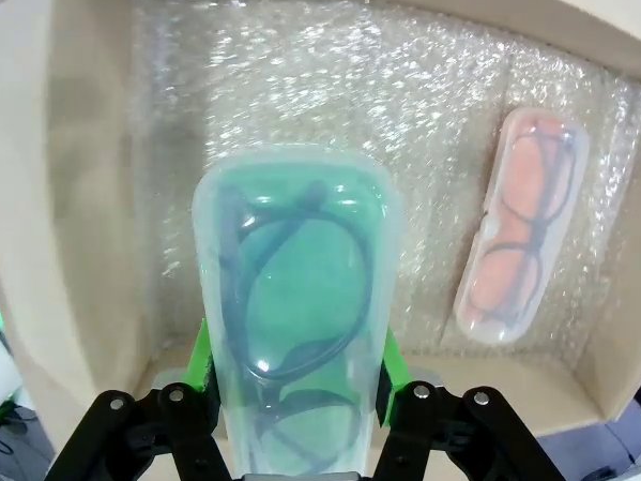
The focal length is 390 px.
Guess how far the pink case located at (x=520, y=225) is from the lens. Give it in millimeters. No need to be exact. Answer: 226
How far away from the viewer does the surface at (x=454, y=355) sit? Give it in millimeters. No need to be exact. Answer: 285
Estimate how far from the lens the green case located at (x=290, y=299) is. Give it in millimeters. No need to be exact. Answer: 105
What distance separates the surface at (x=627, y=310) from the camera? Give it in millimeters. No need to be exact. Answer: 219
is the wrap located at (x=333, y=87) further away than 90 mm from cam
Yes or no? Answer: Yes.
please estimate depth for the surface at (x=207, y=40)
Give it in millimeters. No need to be exact. Answer: 197
closer to camera: the surface at (x=378, y=163) or the surface at (x=23, y=125)? Answer: surface at (x=23, y=125)
Is it the case that the surface at (x=429, y=69) lies farther from the camera than the surface at (x=255, y=311)? Yes or no? Answer: Yes.
